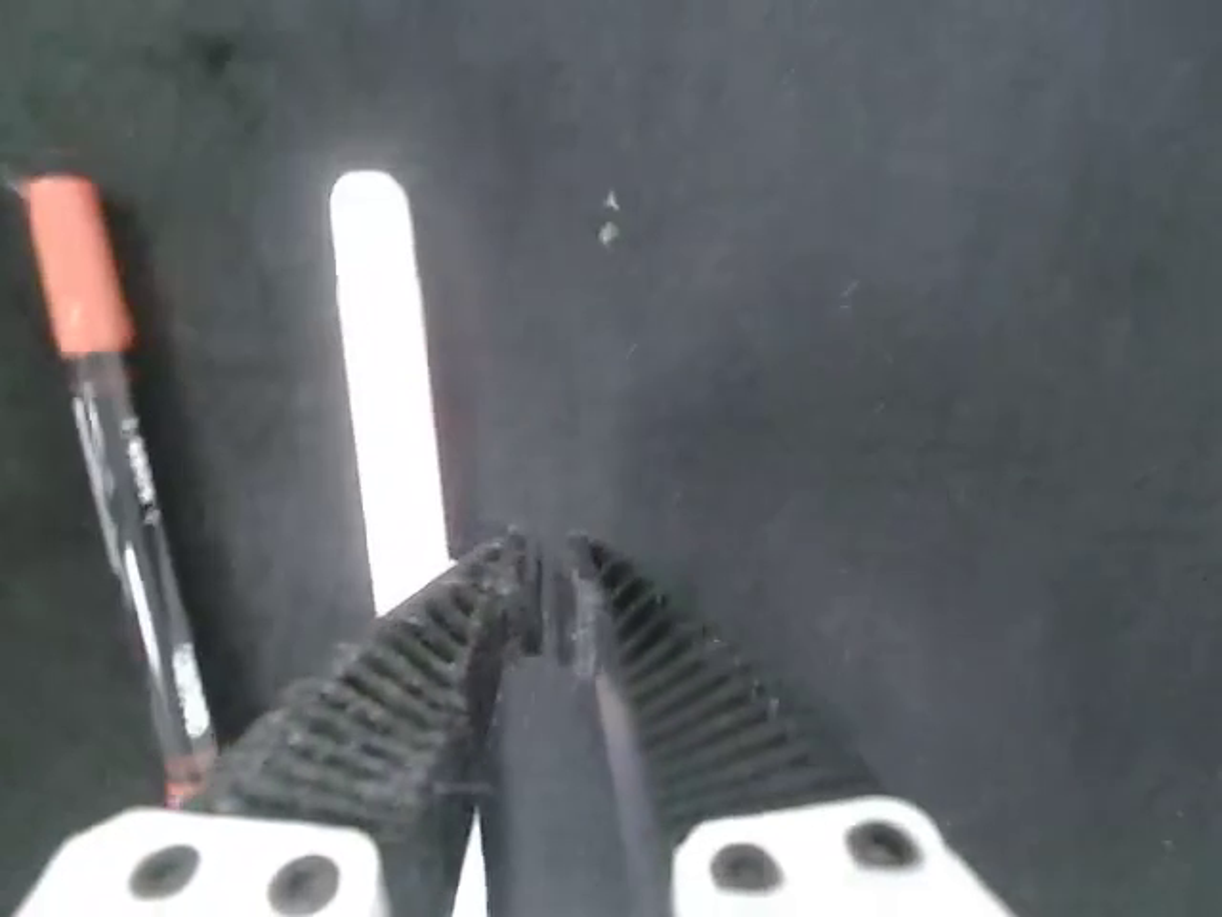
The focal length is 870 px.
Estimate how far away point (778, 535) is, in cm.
14.6
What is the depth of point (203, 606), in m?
0.148
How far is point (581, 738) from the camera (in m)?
0.154
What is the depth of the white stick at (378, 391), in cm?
13.8
